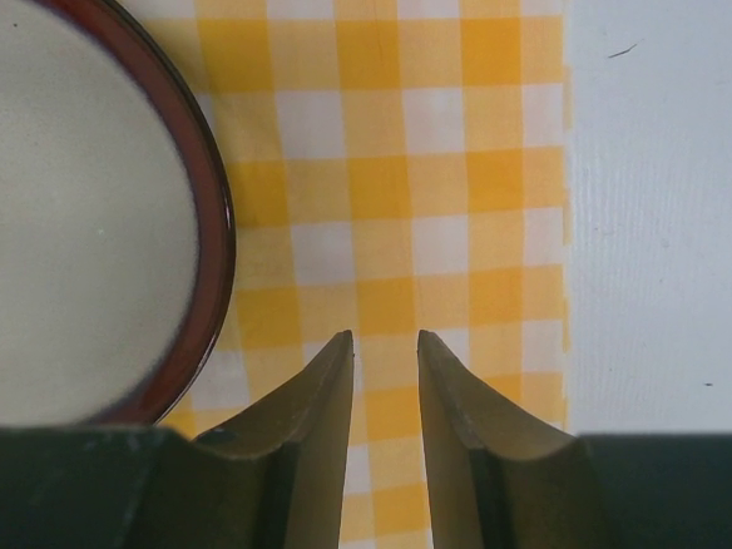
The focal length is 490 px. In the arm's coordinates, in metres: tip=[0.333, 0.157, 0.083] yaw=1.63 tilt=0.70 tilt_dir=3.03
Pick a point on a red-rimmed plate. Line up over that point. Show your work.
Red-rimmed plate: at (109, 224)
Going straight down, the gripper lands at: (365, 297)
Offset right in the image ≈ -0.098 m
Offset up in the image ≈ 0.033 m
Image right, in the arm's axes = (cos(yaw), sin(yaw)) = (cos(1.63), sin(1.63)) = (-0.059, 0.998)
Image up, in the arm's axes = (-sin(yaw), cos(yaw)) = (-0.998, -0.059)
Move = offset right * image right + offset up * image up = -0.098 * (-0.059, 0.998) + 0.033 * (-0.998, -0.059) = (-0.027, -0.100) m
Goal = tip + move = (0.333, 0.157) + (-0.027, -0.100) = (0.306, 0.057) m
Distance to move = sqrt((-0.027)^2 + (-0.100)^2) = 0.104 m
Lined up to begin with (within 0.02 m)? 0.104 >= 0.02, so no
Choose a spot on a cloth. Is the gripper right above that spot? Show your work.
Cloth: at (382, 112)
Going straight down, the gripper lands at: (365, 297)
Offset right in the image ≈ 0.007 m
Offset up in the image ≈ 0.076 m
Image right, in the arm's axes = (cos(yaw), sin(yaw)) = (cos(1.63), sin(1.63)) = (-0.059, 0.998)
Image up, in the arm's axes = (-sin(yaw), cos(yaw)) = (-0.998, -0.059)
Move = offset right * image right + offset up * image up = 0.007 * (-0.059, 0.998) + 0.076 * (-0.998, -0.059) = (-0.076, 0.003) m
Goal = tip + move = (0.333, 0.157) + (-0.076, 0.003) = (0.257, 0.160) m
Distance to move = sqrt((-0.076)^2 + 0.003^2) = 0.076 m
Lined up (within 0.02 m)? 0.076 >= 0.02, so no
